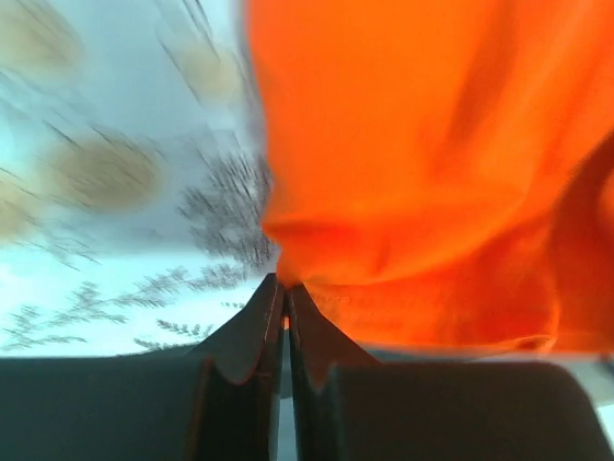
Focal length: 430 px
| spatial distance the point at (26, 183) to the point at (565, 124) (centimeters) | 14 |
| spatial distance the point at (183, 2) to the point at (326, 360) (centimeters) | 7 |
| spatial distance the point at (66, 46) to the point at (96, 88) (centimeters) | 1 |
| the point at (120, 102) or the point at (565, 124) in front | point at (120, 102) |
| the point at (96, 88) depth value (centimeters) | 9 |
| more distant of the point at (26, 183) / the point at (183, 2) | point at (26, 183) |
